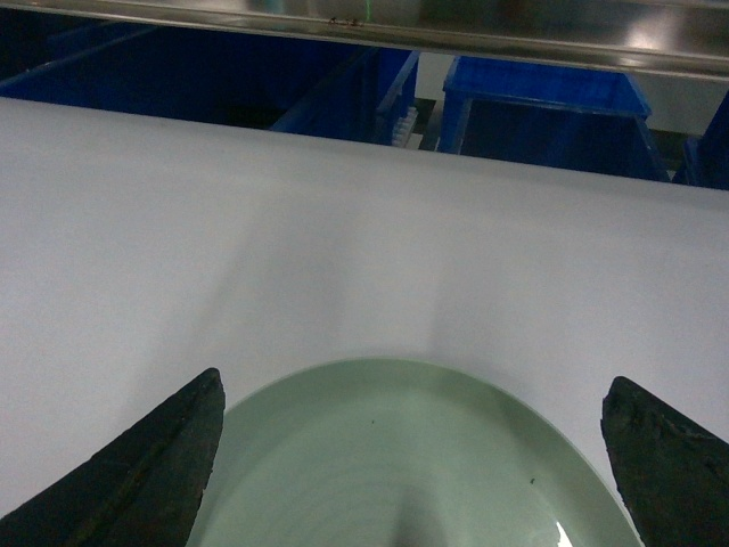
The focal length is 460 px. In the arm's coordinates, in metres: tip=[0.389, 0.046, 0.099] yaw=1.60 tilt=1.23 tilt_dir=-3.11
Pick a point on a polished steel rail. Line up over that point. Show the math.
Polished steel rail: pixel (567, 23)
Spot straight below the gripper: (396, 503)
Error right in the picture ≈ 0.090 m
Error up in the picture ≈ 0.204 m
Picture right, in the arm's axes = (cos(yaw), sin(yaw)) = (cos(1.60), sin(1.60)) = (-0.029, 1.000)
Picture up, in the arm's axes = (-sin(yaw), cos(yaw)) = (-1.000, -0.029)
Move = error right × picture right + error up × picture up = 0.090 × (-0.029, 1.000) + 0.204 × (-1.000, -0.029) = (-0.207, 0.084) m
New position = tip + move = (0.389, 0.046) + (-0.207, 0.084) = (0.182, 0.130) m
Distance to move = √((-0.207)² + 0.084²) = 0.223 m
Lined up to begin with (within 0.02 m)? 0.223 ≥ 0.02, so no
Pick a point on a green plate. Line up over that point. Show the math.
Green plate: pixel (366, 452)
Spot straight below the gripper: (396, 503)
Error right in the picture ≈ -0.012 m
Error up in the picture ≈ 0.019 m
Picture right, in the arm's axes = (cos(yaw), sin(yaw)) = (cos(1.60), sin(1.60)) = (-0.029, 1.000)
Picture up, in the arm's axes = (-sin(yaw), cos(yaw)) = (-1.000, -0.029)
Move = error right × picture right + error up × picture up = -0.012 × (-0.029, 1.000) + 0.019 × (-1.000, -0.029) = (-0.019, -0.013) m
New position = tip + move = (0.389, 0.046) + (-0.019, -0.013) = (0.370, 0.033) m
Distance to move = √((-0.019)² + (-0.013)²) = 0.023 m
Lined up to begin with (within 0.02 m)? 0.023 ≥ 0.02, so no
